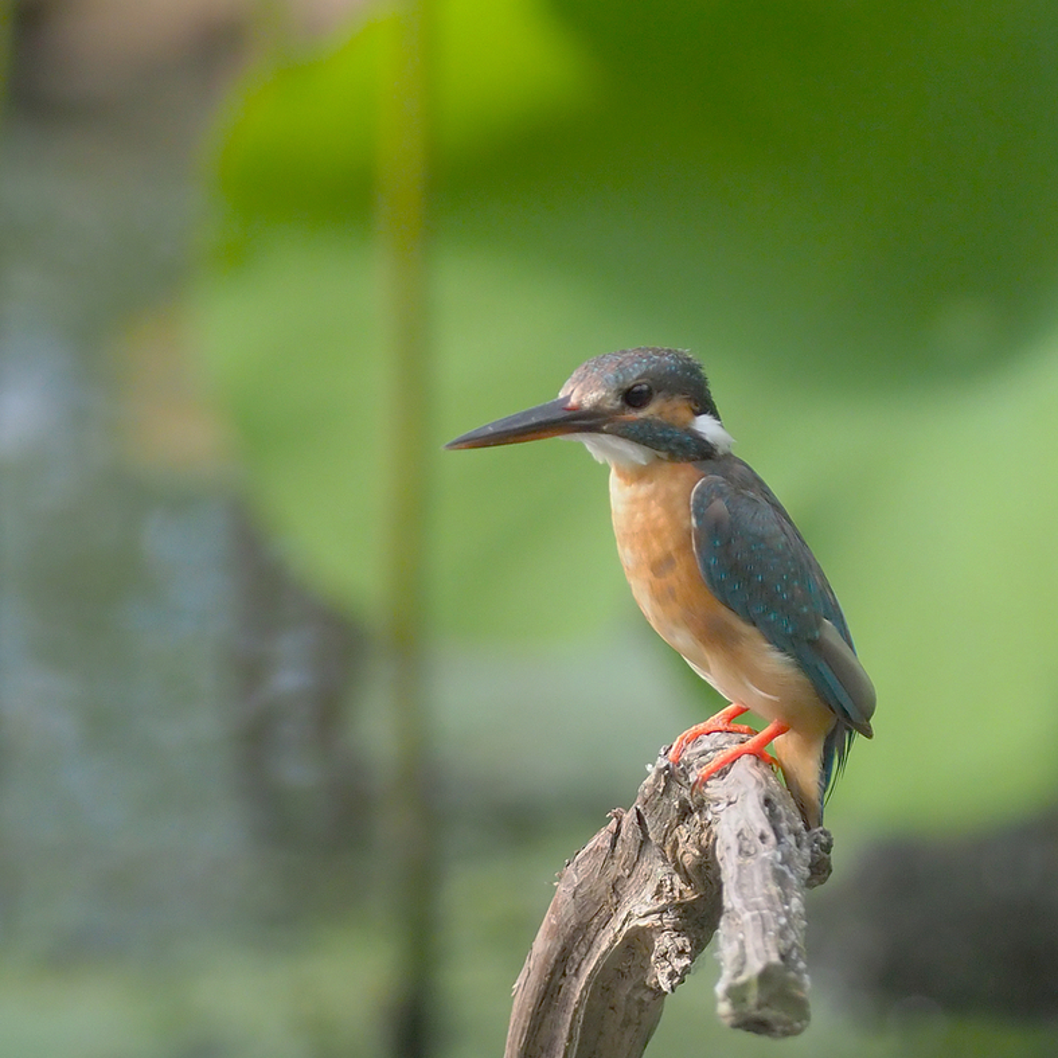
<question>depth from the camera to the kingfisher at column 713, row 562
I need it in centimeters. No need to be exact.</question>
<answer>72 cm</answer>
